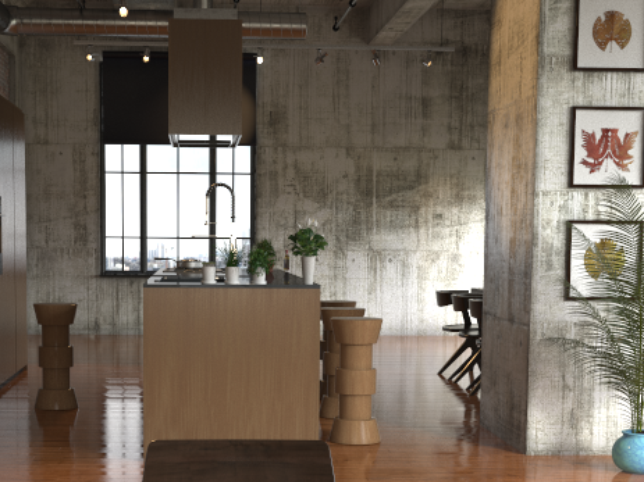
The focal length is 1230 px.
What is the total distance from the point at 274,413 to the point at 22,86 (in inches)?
488

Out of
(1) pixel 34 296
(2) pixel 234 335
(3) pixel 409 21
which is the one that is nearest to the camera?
(2) pixel 234 335

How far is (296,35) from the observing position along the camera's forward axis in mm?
16531

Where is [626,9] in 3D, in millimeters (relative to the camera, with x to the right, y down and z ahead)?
(2167, -1641, 9120)

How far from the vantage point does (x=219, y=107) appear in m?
11.3

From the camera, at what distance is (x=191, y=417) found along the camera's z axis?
861 cm

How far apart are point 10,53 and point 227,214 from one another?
4.17 meters

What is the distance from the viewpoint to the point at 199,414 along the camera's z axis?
8.61 m

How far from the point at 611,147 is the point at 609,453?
2.24 m

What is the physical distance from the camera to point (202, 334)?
8614 mm

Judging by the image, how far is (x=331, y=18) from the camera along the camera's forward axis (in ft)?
66.1

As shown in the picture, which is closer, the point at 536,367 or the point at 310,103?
the point at 536,367

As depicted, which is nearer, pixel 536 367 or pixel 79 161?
pixel 536 367

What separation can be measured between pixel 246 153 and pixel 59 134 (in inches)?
118

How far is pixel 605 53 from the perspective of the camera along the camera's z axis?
358 inches

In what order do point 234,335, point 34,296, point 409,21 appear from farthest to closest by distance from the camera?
point 34,296, point 409,21, point 234,335

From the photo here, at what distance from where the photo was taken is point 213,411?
8624mm

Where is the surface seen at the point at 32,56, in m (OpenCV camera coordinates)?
(-4.57, -2.90, 19.67)

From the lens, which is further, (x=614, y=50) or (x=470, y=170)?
(x=470, y=170)

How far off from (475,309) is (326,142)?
27.6ft

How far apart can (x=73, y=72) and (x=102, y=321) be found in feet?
13.0

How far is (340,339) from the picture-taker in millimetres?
9491

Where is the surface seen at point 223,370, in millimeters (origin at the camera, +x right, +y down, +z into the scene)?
(-697, 911, 8635)
